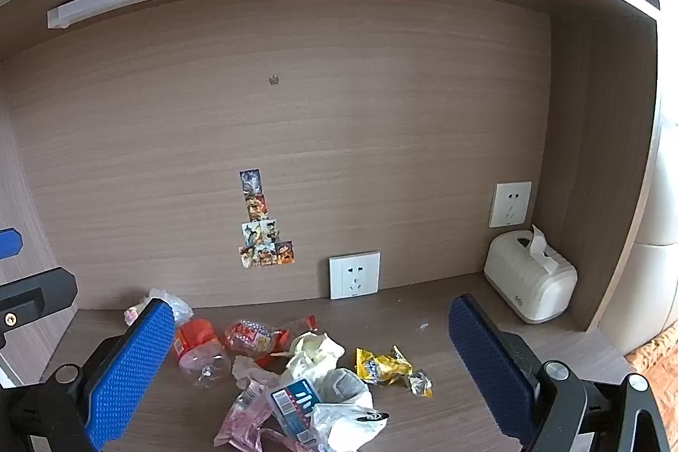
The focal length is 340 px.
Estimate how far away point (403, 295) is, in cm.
56.9
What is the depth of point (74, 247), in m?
0.493
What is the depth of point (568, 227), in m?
0.458
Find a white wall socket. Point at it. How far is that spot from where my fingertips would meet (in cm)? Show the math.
Where the fingertips would meet: at (313, 302), depth ≈ 12.9 cm
White wall socket: at (353, 275), depth ≈ 55.5 cm
Forward = object depth - fingertip depth = 55.5 - 12.9 = 42.6 cm
Right of the fingertips ≈ 7.0 cm
Down from the fingertips ≈ 7.5 cm
Straight-line distance = √(forward² + right² + down²) = √(42.6² + 7.0² + 7.5²) = 43.8 cm
